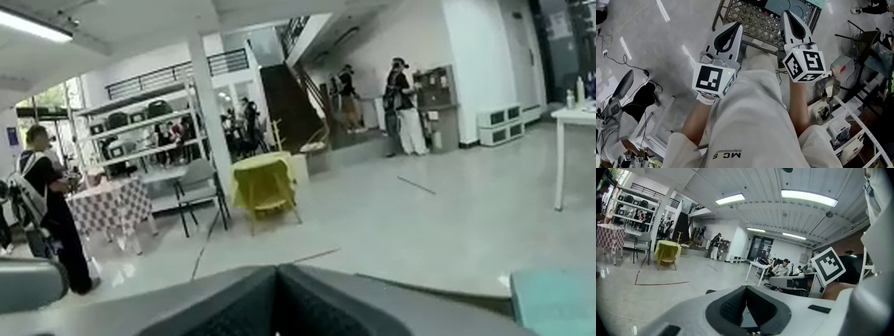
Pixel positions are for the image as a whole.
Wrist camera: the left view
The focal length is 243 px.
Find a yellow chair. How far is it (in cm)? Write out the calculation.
Pixel: (265, 186)
Edges: (236, 190), (294, 182)
Apparent size = √((294 − 236)² + (190 − 182)²) = 59 px
True size ≈ 55.7 cm
Depth = focal length × true size ÷ apparent size = 243 × 55.7 ÷ 59 = 229.4 cm
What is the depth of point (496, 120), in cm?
290.5
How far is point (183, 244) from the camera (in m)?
2.409
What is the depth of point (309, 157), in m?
4.005
